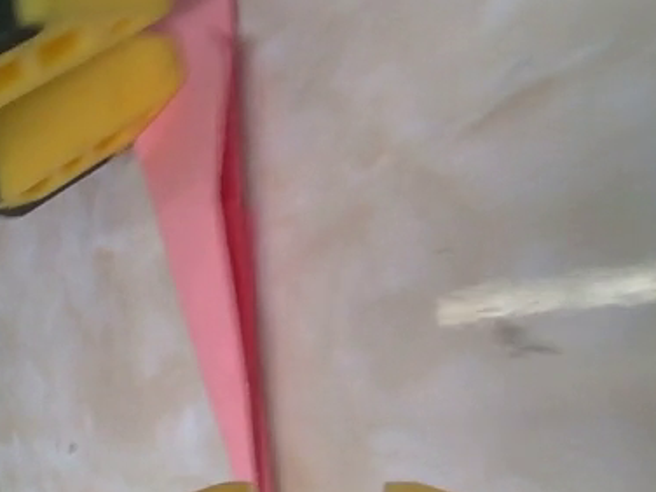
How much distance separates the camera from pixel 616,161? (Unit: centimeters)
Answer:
12.8 cm
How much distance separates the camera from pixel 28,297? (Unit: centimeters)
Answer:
26.6 cm
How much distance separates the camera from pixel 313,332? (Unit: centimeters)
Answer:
17.3 cm
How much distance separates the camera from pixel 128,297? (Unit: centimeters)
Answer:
22.4 cm
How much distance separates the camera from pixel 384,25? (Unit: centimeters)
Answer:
16.1 cm
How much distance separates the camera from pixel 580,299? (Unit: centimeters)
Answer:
13.1 cm
